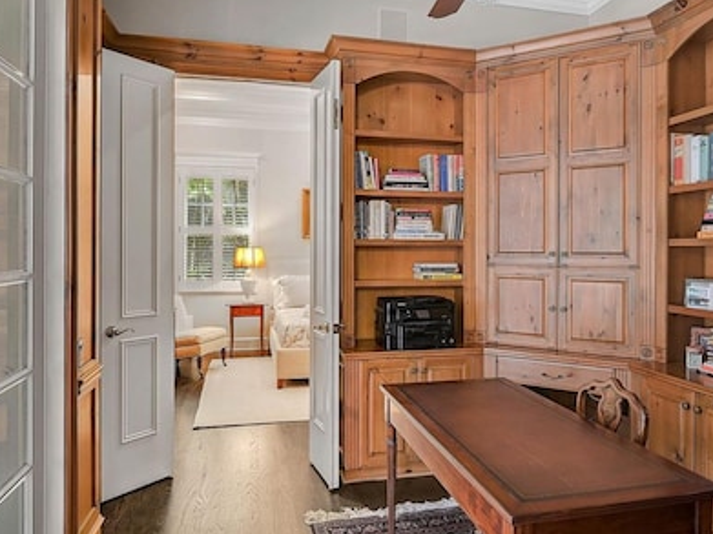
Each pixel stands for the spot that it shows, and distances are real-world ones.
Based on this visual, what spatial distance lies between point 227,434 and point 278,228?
151 inches

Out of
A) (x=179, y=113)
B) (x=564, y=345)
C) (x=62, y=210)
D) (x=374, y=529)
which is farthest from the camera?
(x=179, y=113)

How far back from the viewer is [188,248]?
7.41 meters

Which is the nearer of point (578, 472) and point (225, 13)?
point (578, 472)

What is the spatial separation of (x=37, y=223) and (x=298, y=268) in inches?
220

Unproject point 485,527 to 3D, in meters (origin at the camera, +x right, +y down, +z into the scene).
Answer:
(0.35, 0.71, 1.53)

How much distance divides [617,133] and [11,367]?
3.03 m

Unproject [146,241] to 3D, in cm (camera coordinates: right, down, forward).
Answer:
(-120, -15, 332)

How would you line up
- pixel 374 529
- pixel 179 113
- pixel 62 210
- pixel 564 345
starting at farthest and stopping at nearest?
pixel 179 113, pixel 564 345, pixel 374 529, pixel 62 210

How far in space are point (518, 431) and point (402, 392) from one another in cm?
61

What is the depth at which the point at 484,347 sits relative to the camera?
3473mm

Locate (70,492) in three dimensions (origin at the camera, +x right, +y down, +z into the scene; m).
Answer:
(-1.07, 0.85, 2.20)

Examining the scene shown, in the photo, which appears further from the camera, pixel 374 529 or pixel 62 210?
pixel 374 529

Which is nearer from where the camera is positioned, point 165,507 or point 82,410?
point 82,410

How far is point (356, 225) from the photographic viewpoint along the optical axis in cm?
349

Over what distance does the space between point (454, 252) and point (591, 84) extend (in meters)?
1.33

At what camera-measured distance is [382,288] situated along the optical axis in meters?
3.74

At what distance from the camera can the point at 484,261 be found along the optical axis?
3.51 m

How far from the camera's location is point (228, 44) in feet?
11.5

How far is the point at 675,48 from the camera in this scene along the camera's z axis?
2.80m

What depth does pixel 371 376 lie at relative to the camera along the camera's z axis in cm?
332

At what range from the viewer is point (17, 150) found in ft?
6.44

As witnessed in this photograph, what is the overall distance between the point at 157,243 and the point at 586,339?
8.41 feet
